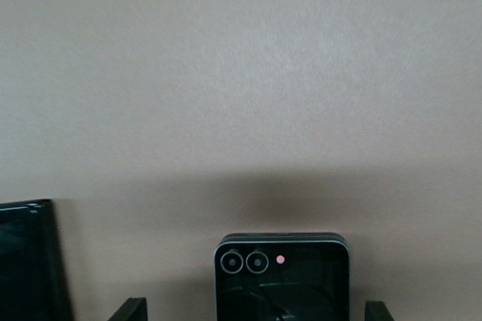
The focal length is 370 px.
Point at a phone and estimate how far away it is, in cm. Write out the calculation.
Position in the image: (281, 310)
Endpoints: (216, 310), (349, 309)
Size in the image = √((349 − 216)² + (310 − 309)²) = 133 px
True size ≈ 6.5 cm
Distance from the camera = focal length × true size / size in the image = 370 × 6.5 / 133 = 18.1 cm
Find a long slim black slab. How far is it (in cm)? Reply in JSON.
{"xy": [16, 284], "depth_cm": 19.6}
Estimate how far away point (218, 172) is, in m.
0.20
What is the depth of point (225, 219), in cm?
20.1
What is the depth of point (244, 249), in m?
0.18
